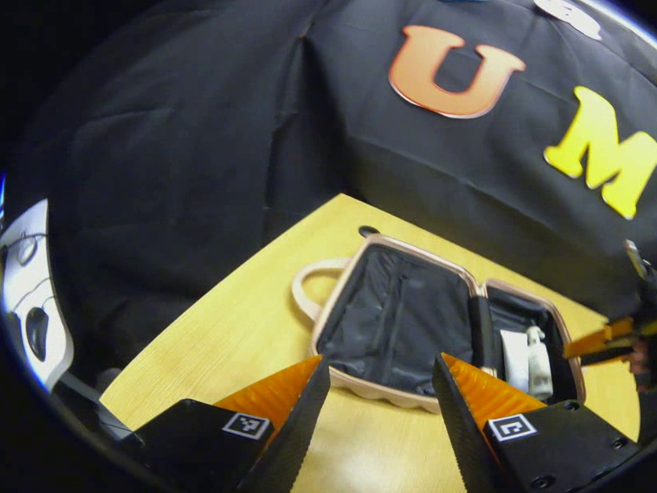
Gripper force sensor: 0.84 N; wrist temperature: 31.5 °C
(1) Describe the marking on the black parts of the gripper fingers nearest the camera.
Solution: black and white square tags
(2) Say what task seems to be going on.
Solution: The grippers seem to be packing or unpacking a small case on the table.
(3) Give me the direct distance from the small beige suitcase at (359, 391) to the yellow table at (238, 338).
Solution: 0.150 m
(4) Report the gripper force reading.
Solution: The gripper force reading is 0.84 N.
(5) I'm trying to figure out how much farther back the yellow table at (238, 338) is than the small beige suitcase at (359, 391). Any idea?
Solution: 0.043 m
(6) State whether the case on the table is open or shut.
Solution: open
